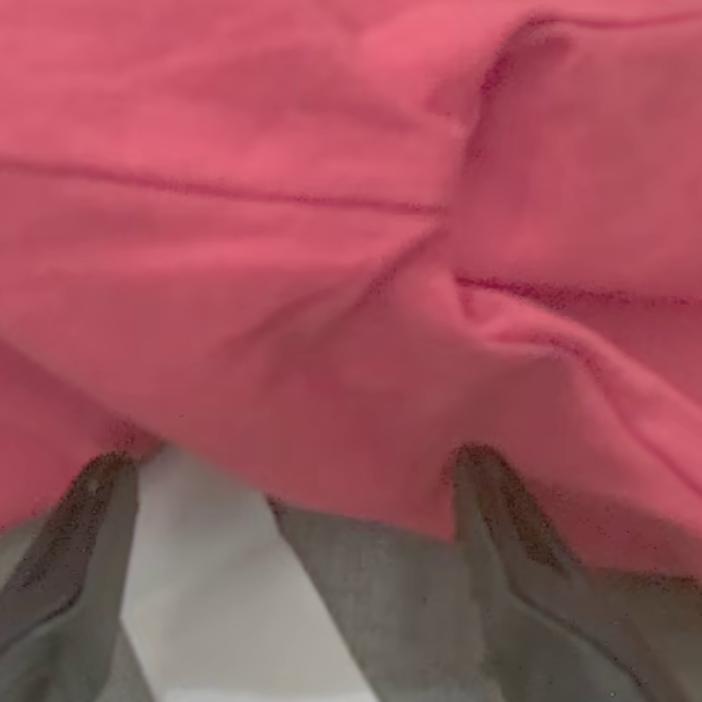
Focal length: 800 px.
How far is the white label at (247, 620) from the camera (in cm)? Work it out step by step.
True span ≈ 2.6 cm
Edge pixels: (145, 679), (313, 583)
Apparent span = √((313 − 145)² + (679 − 583)²) = 193 px
Distance from the camera = focal length × true span / apparent span = 800 × 2.6 / 193 = 10.8 cm
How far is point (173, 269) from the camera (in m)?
0.07
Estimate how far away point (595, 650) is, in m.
0.07
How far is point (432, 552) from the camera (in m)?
0.11
